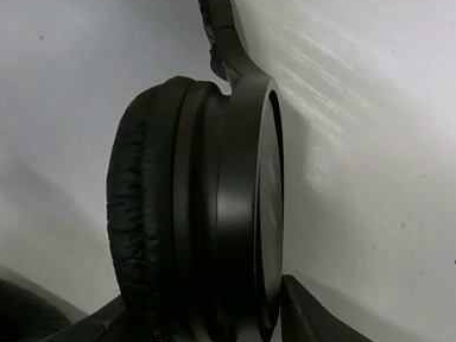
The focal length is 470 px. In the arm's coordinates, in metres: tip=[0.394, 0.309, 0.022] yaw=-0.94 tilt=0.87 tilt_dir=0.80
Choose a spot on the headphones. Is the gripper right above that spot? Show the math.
Headphones: pixel (196, 177)
Going straight down, the gripper lands at: (219, 286)
Offset right in the picture: about 0.007 m (measured in the arm's xy plane; from this camera angle, the point appears left of the landing spot)
Offset up in the picture: about 0.030 m
Picture right, in the arm's axes = (cos(yaw), sin(yaw)) = (cos(-0.94), sin(-0.94)) = (0.590, -0.808)
Picture up, in the arm's axes = (-sin(yaw), cos(yaw)) = (0.808, 0.590)
Move = offset right * picture right + offset up * picture up = 0.007 * (0.590, -0.808) + 0.030 * (0.808, 0.590) = (0.028, 0.012) m
Goal = tip + move = (0.394, 0.309) + (0.028, 0.012) = (0.422, 0.321) m
Distance to move = sqrt(0.028^2 + 0.012^2) = 0.030 m
Lined up (within 0.02 m)? 0.030 >= 0.02, so no
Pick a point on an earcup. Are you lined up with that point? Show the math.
Earcup: pixel (140, 170)
Going straight down, the gripper lands at: (219, 286)
Offset right in the picture: about -0.003 m
Offset up in the picture: about 0.032 m
Picture right, in the arm's axes = (cos(yaw), sin(yaw)) = (cos(-0.94), sin(-0.94)) = (0.590, -0.808)
Picture up, in the arm's axes = (-sin(yaw), cos(yaw)) = (0.808, 0.590)
Move = offset right * picture right + offset up * picture up = -0.003 * (0.590, -0.808) + 0.032 * (0.808, 0.590) = (0.024, 0.021) m
Goal = tip + move = (0.394, 0.309) + (0.024, 0.021) = (0.418, 0.330) m
Distance to move = sqrt(0.024^2 + 0.021^2) = 0.032 m
Lined up (within 0.02 m)? 0.032 >= 0.02, so no
